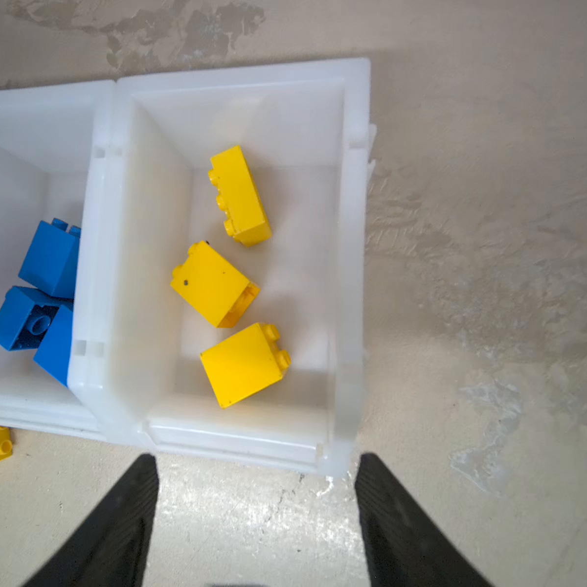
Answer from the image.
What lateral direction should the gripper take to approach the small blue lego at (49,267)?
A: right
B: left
B: left
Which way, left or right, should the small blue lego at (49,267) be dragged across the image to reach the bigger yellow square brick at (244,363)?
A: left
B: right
B: right
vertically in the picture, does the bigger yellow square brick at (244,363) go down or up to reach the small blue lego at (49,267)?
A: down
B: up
B: up
